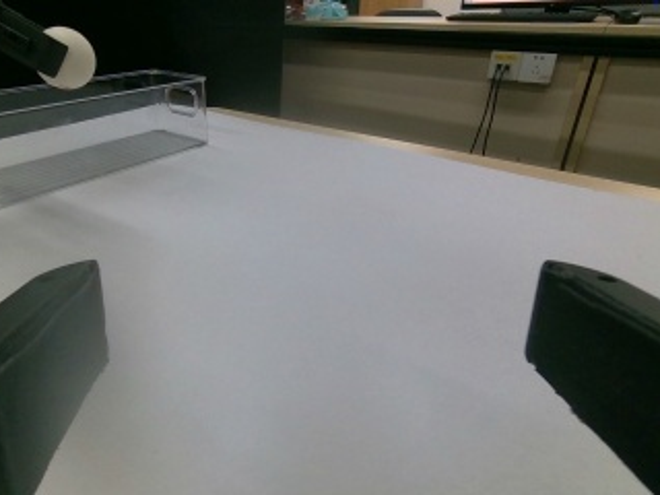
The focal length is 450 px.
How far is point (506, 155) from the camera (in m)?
1.49
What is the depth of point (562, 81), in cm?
131.6
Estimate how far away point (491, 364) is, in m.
0.20
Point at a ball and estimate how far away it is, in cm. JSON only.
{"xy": [71, 54], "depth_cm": 29.4}
